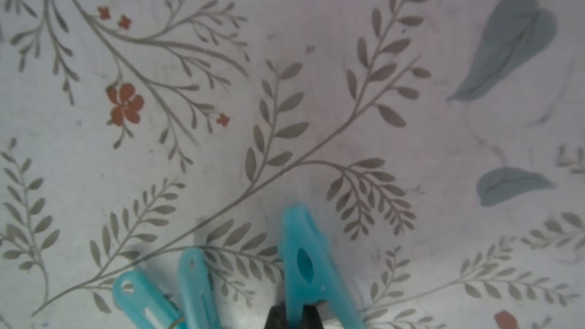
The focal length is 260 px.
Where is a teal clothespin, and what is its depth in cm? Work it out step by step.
Pixel: (314, 283)
Endpoints: (285, 304), (342, 279)
Apparent size = √((342 − 285)² + (304 − 279)²) = 62 px
Real size ≈ 2.1 cm
Distance from the camera = focal length × real size / apparent size = 260 × 2.1 / 62 = 8.8 cm
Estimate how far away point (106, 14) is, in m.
0.08
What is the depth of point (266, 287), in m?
0.10
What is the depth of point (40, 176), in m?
0.09
